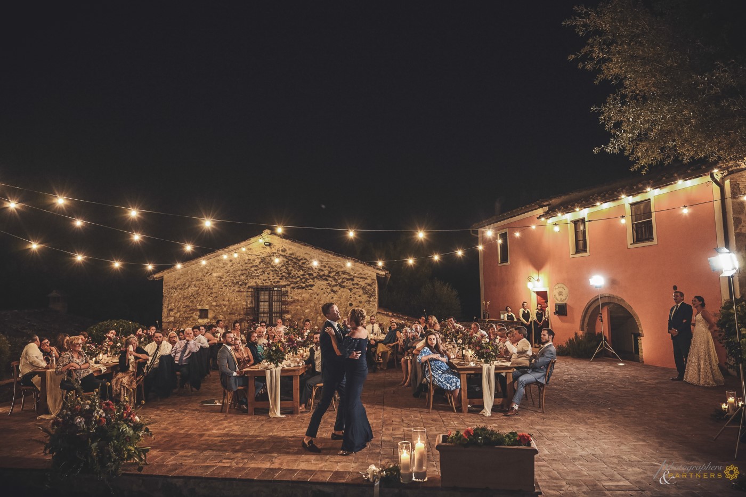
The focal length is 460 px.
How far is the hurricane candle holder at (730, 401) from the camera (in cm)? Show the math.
Opposite edges: (730, 390), (731, 414)
Physical size ~ 31.4 cm
Apparent size = sqrt((731 - 730)**2 + (414 - 390)**2) = 24 px
Distance = focal length * physical size / apparent size = 460 * 31.4 / 24 = 601.8 cm
